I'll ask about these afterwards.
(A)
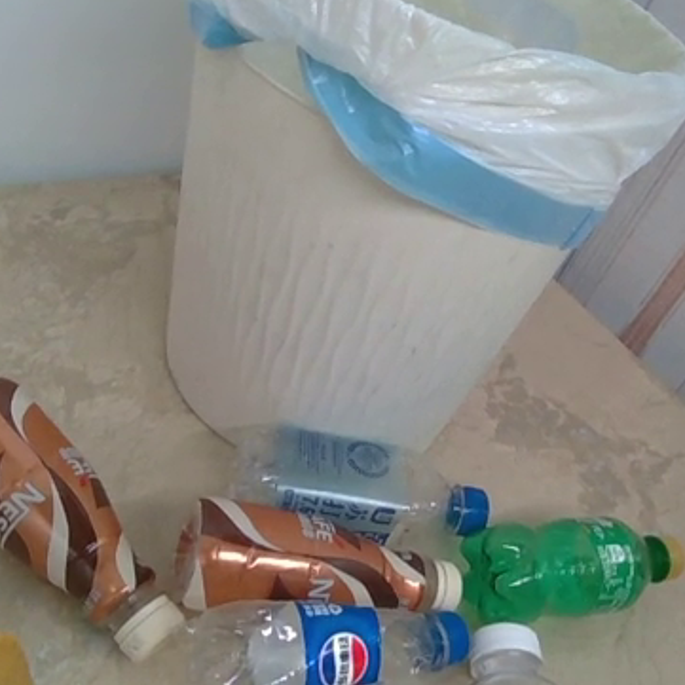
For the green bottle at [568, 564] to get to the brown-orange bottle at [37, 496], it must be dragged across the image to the left.
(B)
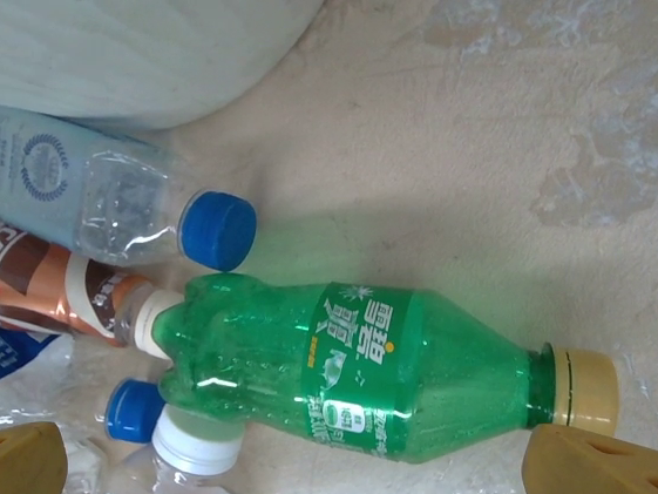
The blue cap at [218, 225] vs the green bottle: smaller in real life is the blue cap.
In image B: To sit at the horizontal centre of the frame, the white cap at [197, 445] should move right.
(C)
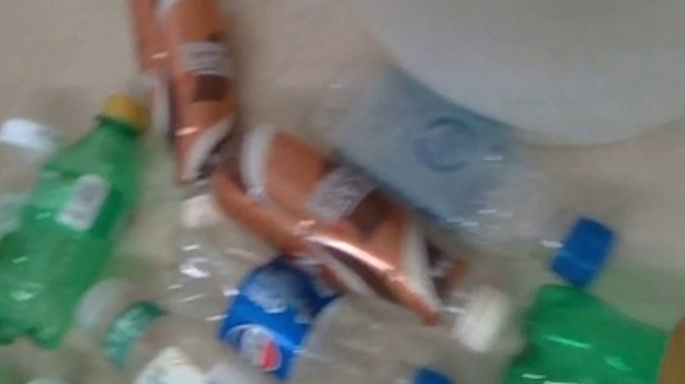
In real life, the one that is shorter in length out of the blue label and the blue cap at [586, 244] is the blue cap.
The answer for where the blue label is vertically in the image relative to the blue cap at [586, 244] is down.
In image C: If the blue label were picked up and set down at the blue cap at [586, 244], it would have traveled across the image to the right.
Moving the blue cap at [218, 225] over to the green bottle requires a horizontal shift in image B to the right.
